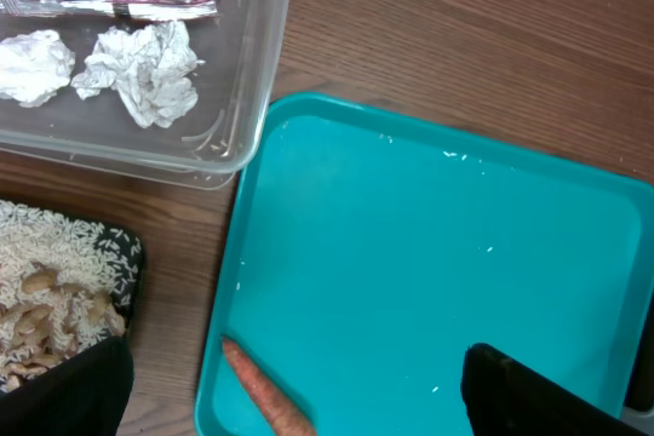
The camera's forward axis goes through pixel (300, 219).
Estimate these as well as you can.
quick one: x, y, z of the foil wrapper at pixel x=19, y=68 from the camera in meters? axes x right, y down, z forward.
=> (-0.169, -0.091, 0.236)
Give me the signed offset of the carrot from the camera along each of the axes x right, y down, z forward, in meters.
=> (-0.010, 0.157, 0.309)
